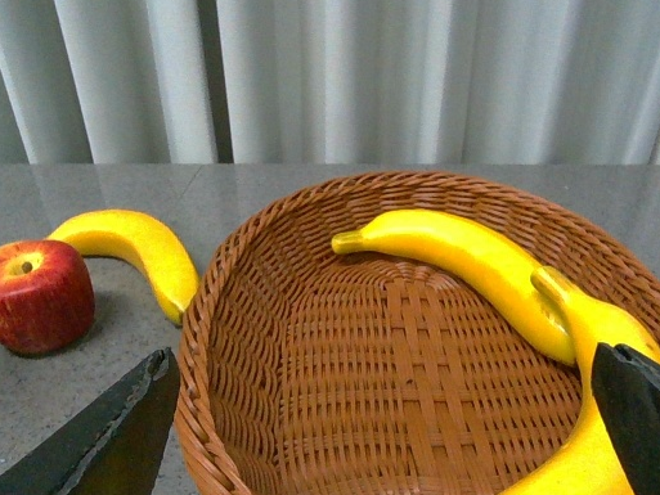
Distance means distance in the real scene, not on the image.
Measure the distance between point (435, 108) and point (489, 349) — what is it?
0.369 m

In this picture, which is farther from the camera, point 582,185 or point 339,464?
point 582,185

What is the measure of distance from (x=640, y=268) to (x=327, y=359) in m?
0.194

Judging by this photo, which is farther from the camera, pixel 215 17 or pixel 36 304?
pixel 215 17

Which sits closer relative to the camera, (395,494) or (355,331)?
(395,494)

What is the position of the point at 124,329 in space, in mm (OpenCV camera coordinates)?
(-143, 57, 355)

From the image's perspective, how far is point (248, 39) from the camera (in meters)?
0.563

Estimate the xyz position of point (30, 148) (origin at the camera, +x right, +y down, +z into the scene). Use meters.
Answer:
(-0.371, -0.123, 0.628)

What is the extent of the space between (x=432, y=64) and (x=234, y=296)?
0.405 meters

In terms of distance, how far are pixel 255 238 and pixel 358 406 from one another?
0.131 metres

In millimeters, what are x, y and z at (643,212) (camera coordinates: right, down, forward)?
(318, -35, 515)

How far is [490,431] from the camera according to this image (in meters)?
0.267

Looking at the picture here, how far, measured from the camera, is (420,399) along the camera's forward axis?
0.940ft

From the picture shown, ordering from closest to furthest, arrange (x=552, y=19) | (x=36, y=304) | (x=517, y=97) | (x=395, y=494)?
(x=395, y=494), (x=36, y=304), (x=552, y=19), (x=517, y=97)

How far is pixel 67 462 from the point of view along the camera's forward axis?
0.068 m

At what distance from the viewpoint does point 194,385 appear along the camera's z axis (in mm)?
220

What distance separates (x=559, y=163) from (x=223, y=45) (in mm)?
432

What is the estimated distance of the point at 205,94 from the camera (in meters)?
0.601

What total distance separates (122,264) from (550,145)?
1.684 feet

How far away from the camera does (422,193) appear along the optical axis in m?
0.412

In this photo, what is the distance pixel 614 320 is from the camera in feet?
0.859

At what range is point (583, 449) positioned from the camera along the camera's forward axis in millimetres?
204

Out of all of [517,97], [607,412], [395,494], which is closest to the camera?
[607,412]
